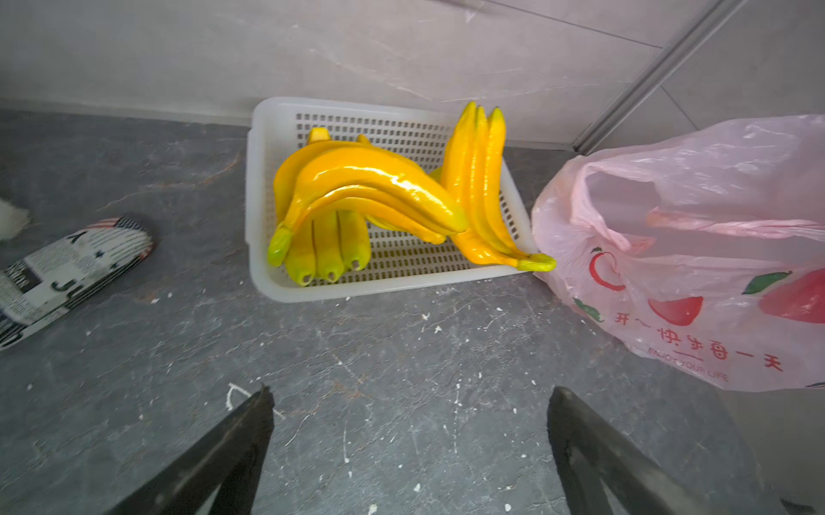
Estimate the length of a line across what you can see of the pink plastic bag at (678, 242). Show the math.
Physical size ≈ 24.1 cm
Edges: (678, 137), (678, 369)
Apparent size = 369 - 137 = 232 px
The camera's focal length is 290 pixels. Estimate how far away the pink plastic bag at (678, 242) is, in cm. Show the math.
Depth = focal length · physical size / apparent size = 290 · 24.1 / 232 = 30.1 cm
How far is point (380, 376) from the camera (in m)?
0.36
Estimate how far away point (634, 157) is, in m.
0.33
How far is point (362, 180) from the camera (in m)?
0.29
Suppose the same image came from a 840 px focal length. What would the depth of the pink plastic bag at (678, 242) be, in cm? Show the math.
Depth = focal length · physical size / apparent size = 840 · 24.1 / 232 = 87.3 cm
